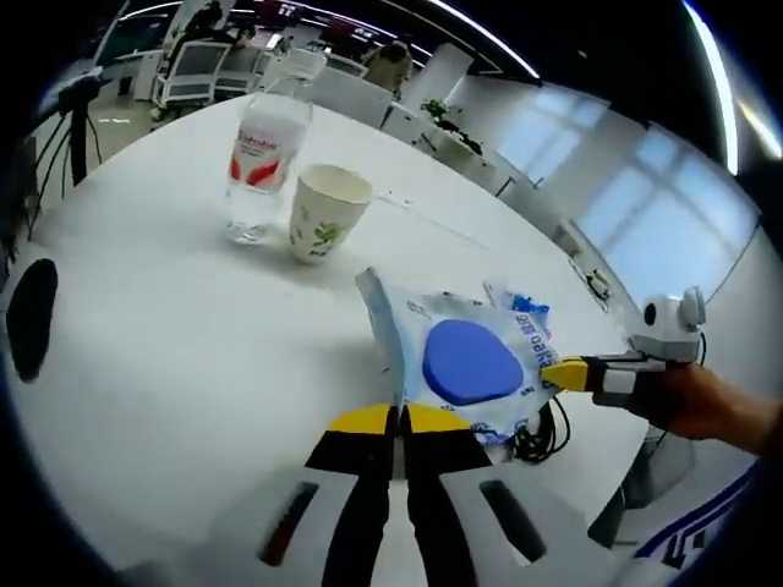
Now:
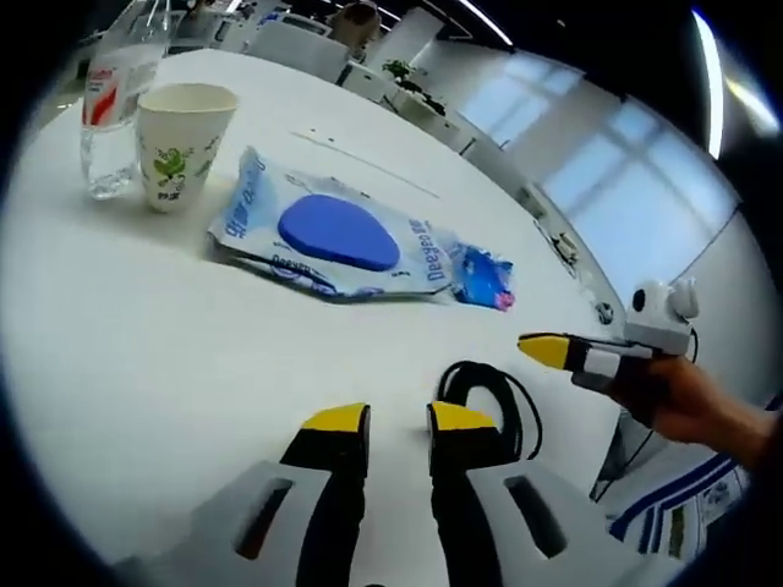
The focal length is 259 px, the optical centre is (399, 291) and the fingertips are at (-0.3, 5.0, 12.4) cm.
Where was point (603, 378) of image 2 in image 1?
[622, 395]
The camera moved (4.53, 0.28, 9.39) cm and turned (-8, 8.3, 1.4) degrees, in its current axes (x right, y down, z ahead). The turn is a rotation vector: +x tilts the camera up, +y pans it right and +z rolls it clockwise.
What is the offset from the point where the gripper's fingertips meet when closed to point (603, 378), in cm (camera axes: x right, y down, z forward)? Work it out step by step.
In image 1: (622, 395)
Lens distortion: too large to triangulate
Depth by eye ≈ 15.9 cm
Right of the camera ≈ 17.2 cm
Down from the camera ≈ 7.4 cm
Offset = (right, down, depth) - fingertips = (17.2, 7.4, 15.9) - (-0.3, 5.0, 12.4) = (17.5, 2.4, 3.5) cm
Between the fingers? no
